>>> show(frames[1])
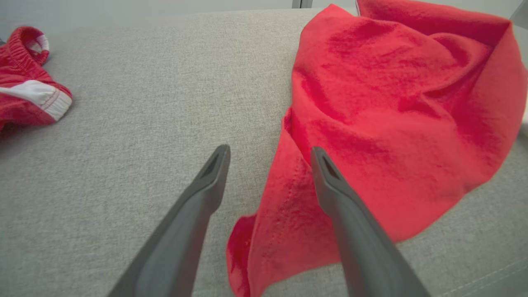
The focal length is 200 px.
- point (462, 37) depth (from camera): 174mm
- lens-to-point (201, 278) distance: 114mm
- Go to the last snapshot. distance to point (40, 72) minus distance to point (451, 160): 61mm
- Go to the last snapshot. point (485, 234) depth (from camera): 138mm
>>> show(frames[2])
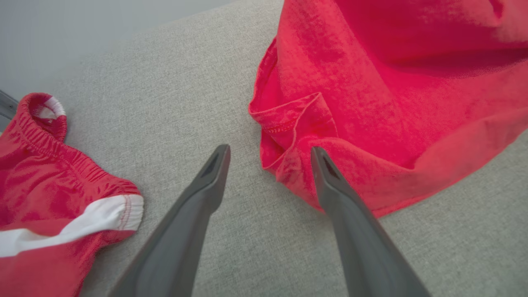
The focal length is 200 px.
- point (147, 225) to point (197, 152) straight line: 63mm
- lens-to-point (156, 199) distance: 149mm
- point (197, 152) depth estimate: 165mm
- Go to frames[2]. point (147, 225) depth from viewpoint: 141mm
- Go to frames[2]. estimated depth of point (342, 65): 138mm
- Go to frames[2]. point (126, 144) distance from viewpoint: 178mm
